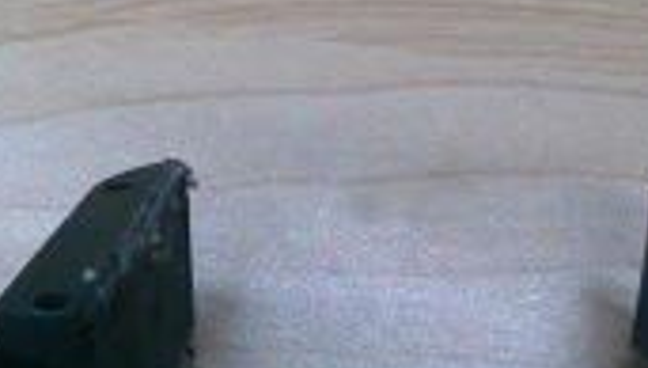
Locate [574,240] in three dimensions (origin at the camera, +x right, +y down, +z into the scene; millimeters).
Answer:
(35, 8, 114)

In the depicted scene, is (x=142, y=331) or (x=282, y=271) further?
(x=282, y=271)

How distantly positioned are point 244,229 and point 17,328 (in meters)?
0.053

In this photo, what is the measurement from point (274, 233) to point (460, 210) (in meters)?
0.026

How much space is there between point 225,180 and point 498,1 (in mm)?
54

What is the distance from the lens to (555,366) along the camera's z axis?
0.345 ft

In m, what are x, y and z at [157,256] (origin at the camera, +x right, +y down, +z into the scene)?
(-0.016, 0.007, 0.081)

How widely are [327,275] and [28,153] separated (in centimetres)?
4.8

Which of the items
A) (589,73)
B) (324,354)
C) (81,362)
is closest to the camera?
(81,362)

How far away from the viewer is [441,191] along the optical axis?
11.8cm

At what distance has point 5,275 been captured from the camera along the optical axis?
0.113 m

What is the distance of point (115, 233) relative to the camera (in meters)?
0.077

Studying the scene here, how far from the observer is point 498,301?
110mm

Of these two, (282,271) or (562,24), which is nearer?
(282,271)

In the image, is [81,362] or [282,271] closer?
[81,362]

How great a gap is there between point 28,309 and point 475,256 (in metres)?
0.066

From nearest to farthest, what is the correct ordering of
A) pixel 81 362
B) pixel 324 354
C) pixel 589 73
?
pixel 81 362 → pixel 324 354 → pixel 589 73

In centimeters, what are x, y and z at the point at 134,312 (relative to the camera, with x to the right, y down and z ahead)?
(-1.7, 1.2, 7.4)

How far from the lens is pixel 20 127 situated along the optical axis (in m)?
0.125

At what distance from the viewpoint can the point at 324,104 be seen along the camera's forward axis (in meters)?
0.126

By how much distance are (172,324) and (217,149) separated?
4.1 cm

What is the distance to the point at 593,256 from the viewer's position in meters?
0.113

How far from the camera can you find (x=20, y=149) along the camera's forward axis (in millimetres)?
123
